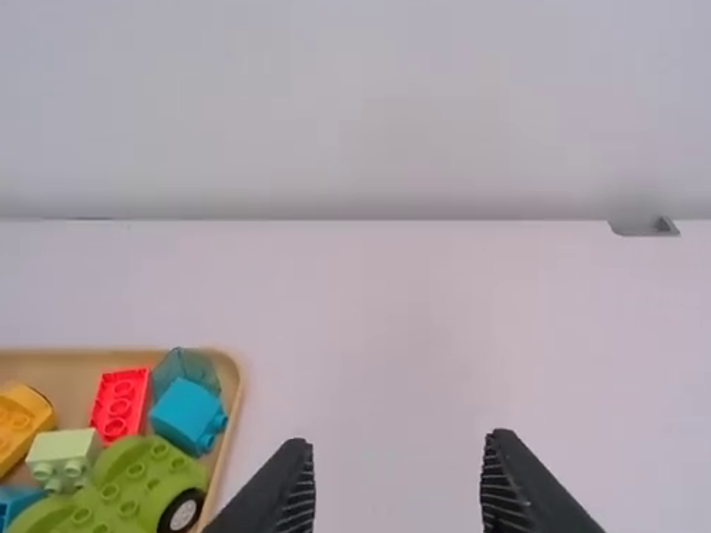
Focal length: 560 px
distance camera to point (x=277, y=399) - 0.387 m
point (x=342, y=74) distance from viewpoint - 0.511 m
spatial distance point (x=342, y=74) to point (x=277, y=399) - 0.297 m
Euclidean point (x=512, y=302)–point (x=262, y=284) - 0.214 m
